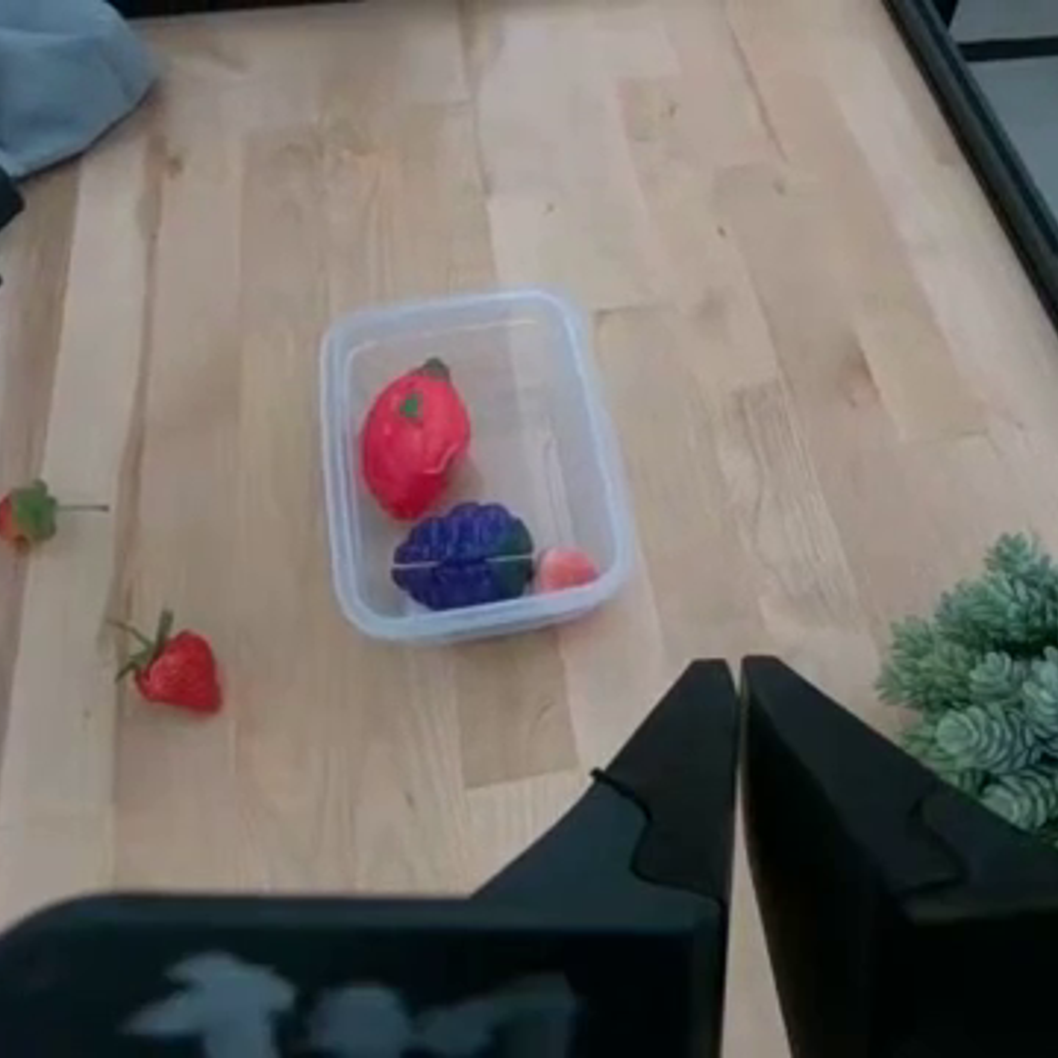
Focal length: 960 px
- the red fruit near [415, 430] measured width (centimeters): 5.3
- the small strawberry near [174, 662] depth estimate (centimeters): 38.7
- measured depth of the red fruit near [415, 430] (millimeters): 424
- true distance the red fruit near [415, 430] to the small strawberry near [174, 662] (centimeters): 13.9
